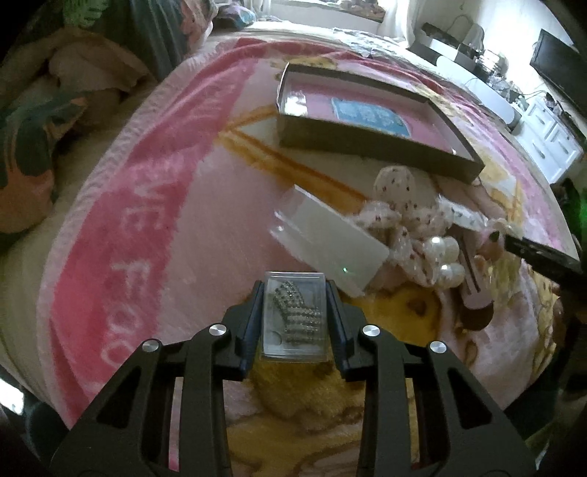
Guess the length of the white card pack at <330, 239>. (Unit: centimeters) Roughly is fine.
That's around 8 centimeters.
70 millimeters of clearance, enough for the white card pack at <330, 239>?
Yes.
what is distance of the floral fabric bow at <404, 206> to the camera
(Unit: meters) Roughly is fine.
0.18 meters.
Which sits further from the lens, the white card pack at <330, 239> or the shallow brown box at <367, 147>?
The shallow brown box is deeper.
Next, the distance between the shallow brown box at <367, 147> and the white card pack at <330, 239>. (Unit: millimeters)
About 145 millimeters.
